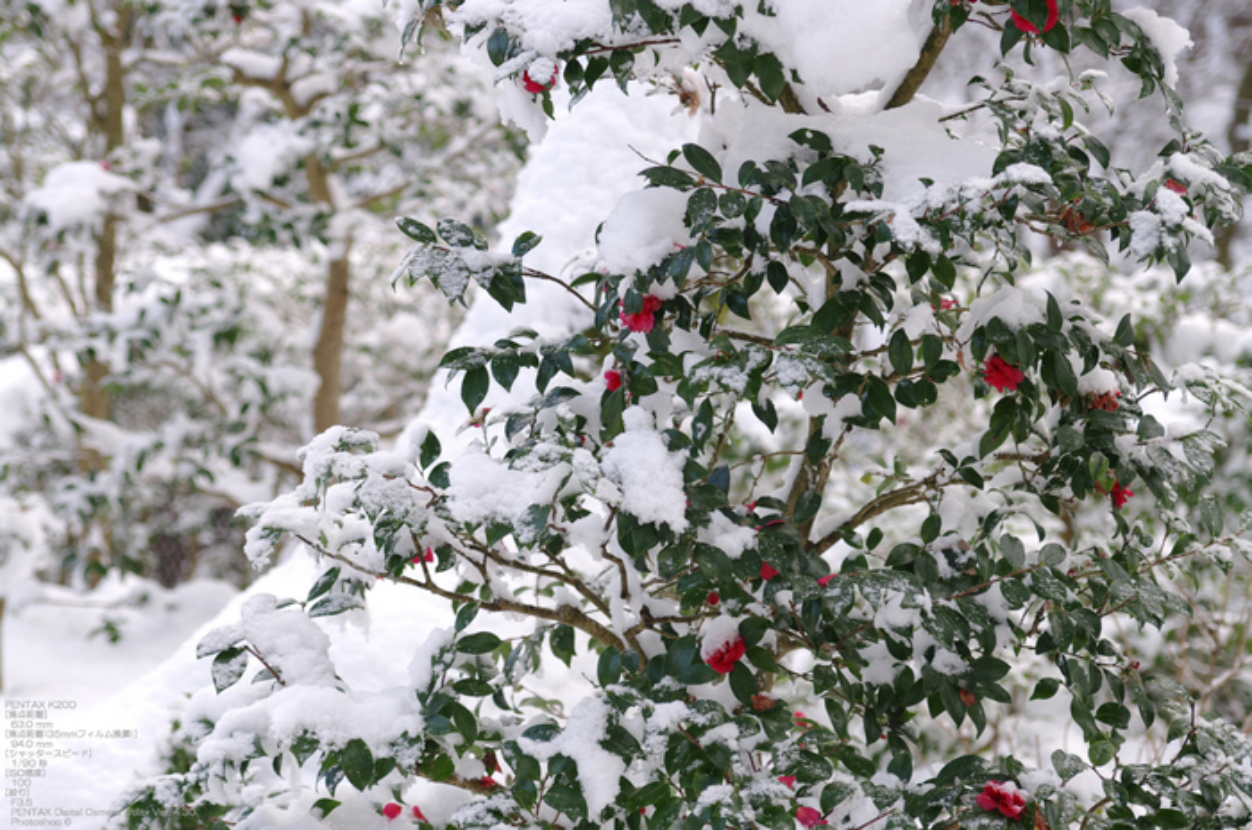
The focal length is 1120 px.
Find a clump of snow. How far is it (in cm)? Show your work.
Location: (648, 473)
Edge pixels: (623, 414), (676, 532)
Size in pixels = √((676 − 623)² + (532 − 414)²) = 129 px
True size ≈ 18.7 cm
Distance = focal length × true size ÷ size in pixels = 1120 × 18.7 ÷ 129 = 162.4 cm
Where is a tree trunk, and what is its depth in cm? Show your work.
Location: (108, 231)
Edge pixels: (93, 467), (118, 9)
Size in pixels = √((118 − 93)² + (467 − 9)²) = 459 px
True size ≈ 179.8 cm
Distance = focal length × true size ÷ size in pixels = 1120 × 179.8 ÷ 459 = 438.7 cm
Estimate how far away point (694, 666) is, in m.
1.69
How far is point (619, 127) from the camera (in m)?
3.00
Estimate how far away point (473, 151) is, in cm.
412.3
